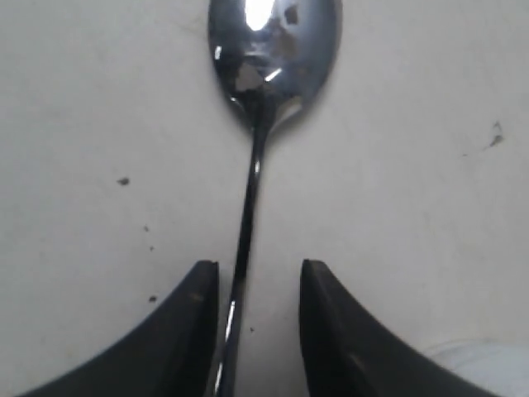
How far across, left or right, is the spoon at x=273, y=50 from the jaws in mm? If something is missing from the image, reply "absent".
Probably 3 mm to the right.
